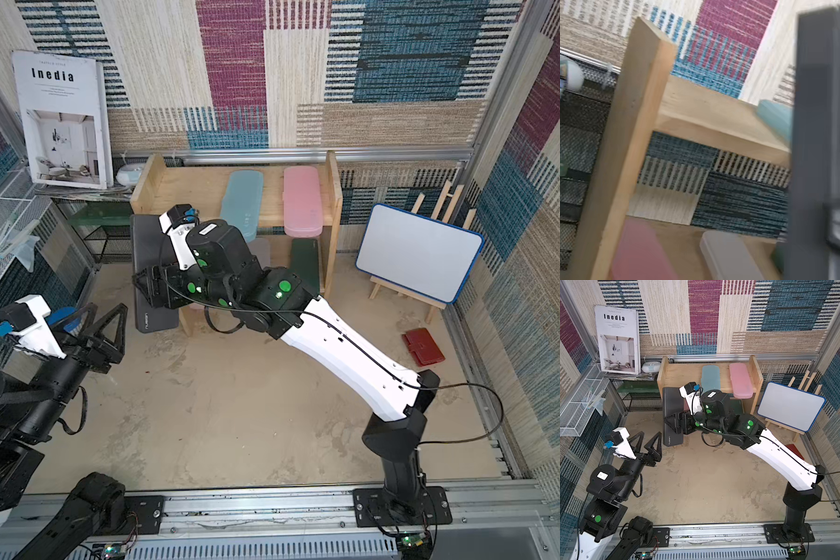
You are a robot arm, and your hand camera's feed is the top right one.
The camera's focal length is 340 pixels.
Depth of the surface at x=692, y=175 from the viewer?
Answer: 28.6 inches
depth from camera for the surface at x=768, y=234
Answer: 33.5 inches
Distance of the surface at x=564, y=224 from the lens?
Answer: 26.4 inches
Estimate the distance from the camera to the surface at x=833, y=169.
Answer: 5.7 inches
distance camera the surface at x=804, y=122
Answer: 6.1 inches
